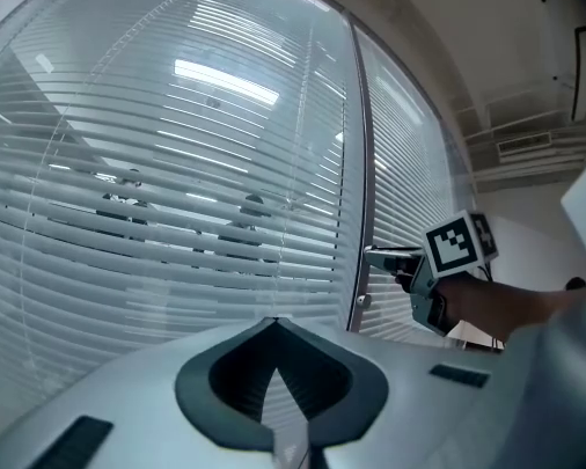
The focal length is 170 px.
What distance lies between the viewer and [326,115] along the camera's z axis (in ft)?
1.055

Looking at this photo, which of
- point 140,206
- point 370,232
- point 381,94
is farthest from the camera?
point 381,94

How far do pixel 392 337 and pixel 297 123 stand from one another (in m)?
0.589

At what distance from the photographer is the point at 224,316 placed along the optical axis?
205 millimetres

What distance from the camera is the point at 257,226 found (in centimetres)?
23.9

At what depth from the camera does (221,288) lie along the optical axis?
207 millimetres

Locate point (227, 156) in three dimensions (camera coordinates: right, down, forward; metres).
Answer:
(-0.088, -0.107, 0.217)

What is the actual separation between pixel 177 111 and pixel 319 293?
1.159 feet

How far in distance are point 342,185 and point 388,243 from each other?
0.651 ft

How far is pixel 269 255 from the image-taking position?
247 millimetres

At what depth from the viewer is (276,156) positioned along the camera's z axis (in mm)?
259

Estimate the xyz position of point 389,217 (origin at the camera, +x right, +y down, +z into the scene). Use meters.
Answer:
(0.244, -0.044, 0.417)

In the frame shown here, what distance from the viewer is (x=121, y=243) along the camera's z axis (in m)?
0.143

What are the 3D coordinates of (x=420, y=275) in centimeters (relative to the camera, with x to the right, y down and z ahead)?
(17.0, 5.2, 20.4)

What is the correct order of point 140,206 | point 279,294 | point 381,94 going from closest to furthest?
point 140,206 < point 279,294 < point 381,94

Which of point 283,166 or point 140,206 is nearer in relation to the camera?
point 140,206

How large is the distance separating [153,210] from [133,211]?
0.078ft

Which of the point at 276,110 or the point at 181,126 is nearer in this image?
the point at 181,126

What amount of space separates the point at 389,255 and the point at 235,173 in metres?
0.258

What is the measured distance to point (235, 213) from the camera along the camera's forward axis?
0.223m

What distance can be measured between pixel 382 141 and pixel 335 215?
0.978ft

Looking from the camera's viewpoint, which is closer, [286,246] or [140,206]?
[140,206]

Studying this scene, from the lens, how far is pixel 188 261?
18.6 centimetres
